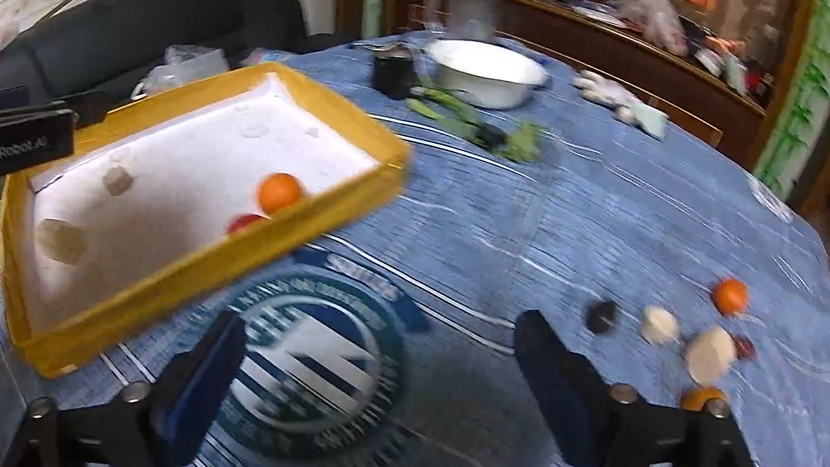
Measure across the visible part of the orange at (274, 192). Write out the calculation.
True size ~ 3.3 cm
Edges: (257, 201), (298, 181)
Size in the image = sqrt((298 - 257)**2 + (201 - 181)**2) = 46 px
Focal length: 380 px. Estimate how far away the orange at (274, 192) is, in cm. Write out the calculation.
Distance from the camera = focal length * true size / size in the image = 380 * 3.3 / 46 = 27.3 cm
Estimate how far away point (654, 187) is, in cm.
35.2
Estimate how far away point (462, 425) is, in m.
0.173
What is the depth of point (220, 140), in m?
0.348
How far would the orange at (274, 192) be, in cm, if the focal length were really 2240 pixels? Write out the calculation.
Distance from the camera = focal length * true size / size in the image = 2240 * 3.3 / 46 = 160.7 cm
